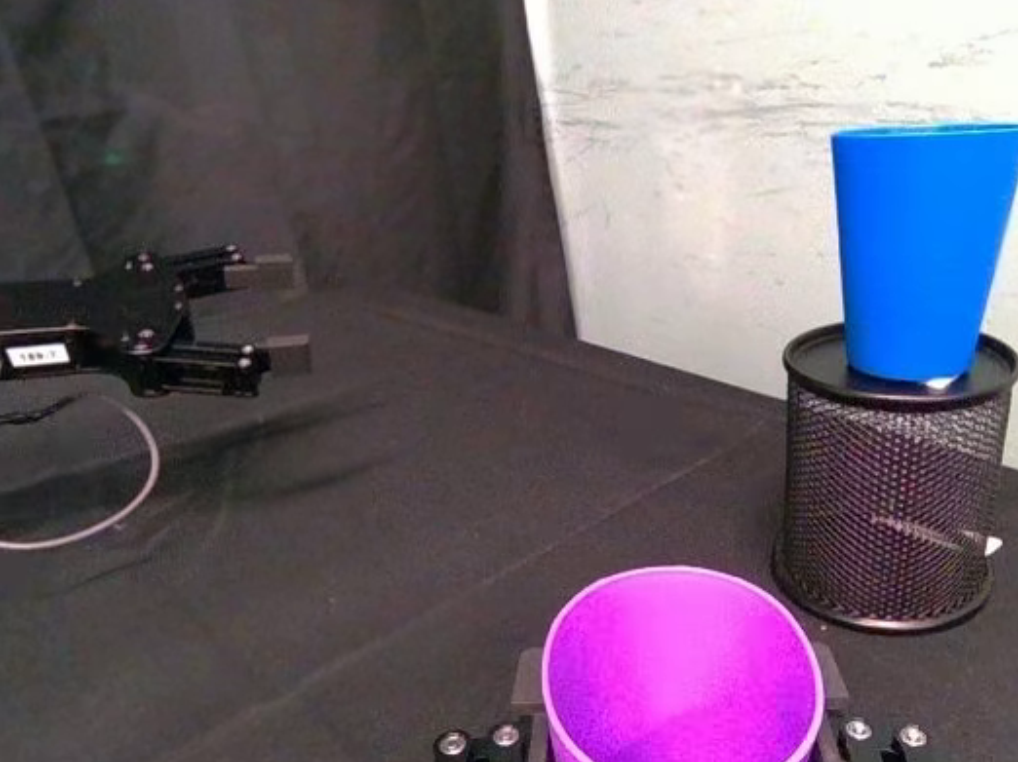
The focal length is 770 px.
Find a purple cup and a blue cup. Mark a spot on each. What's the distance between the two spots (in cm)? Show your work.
Purple cup: pixel (683, 683), depth ~ 16.9 cm
Blue cup: pixel (925, 193), depth ~ 23.5 cm
Offset across the image ~ 15.2 cm
Depth offset = 23.5 - 16.9 = 6.6 cm
Distance = sqrt(offset across the image**2 + depth offset**2) = sqrt(15.2**2 + 6.6**2) = 16.6 cm
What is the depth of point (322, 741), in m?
0.258
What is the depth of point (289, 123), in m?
0.789
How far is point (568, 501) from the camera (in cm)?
39.9
